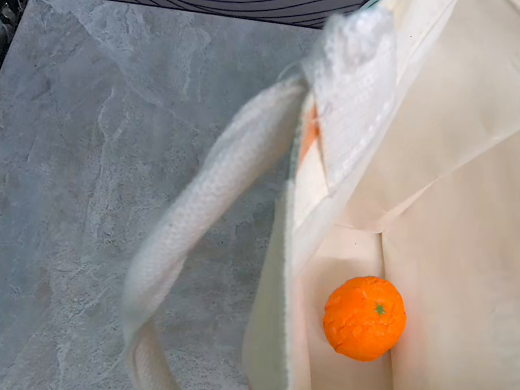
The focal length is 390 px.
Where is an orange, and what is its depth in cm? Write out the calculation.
Pixel: (366, 318)
Edge pixels: (331, 344), (398, 292)
Size in the image = sqrt((398 - 331)^2 + (344 - 292)^2) = 85 px
True size: about 7.1 cm
Distance = focal length * true size / size in the image = 390 * 7.1 / 85 = 32.6 cm
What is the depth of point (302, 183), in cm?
9.6
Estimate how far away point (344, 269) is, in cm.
39.2
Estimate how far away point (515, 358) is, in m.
0.268
